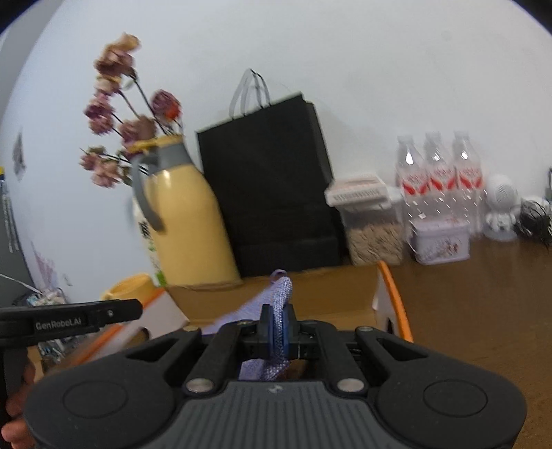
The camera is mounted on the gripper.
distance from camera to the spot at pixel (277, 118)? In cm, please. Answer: 41.1 cm
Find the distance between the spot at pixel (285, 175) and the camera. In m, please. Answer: 0.446 m
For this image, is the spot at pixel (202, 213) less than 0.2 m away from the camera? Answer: nope
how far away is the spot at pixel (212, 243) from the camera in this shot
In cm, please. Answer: 42.8 cm
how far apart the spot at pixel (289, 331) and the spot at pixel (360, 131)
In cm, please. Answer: 49.0 cm
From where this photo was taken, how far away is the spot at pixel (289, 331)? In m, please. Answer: 0.104 m
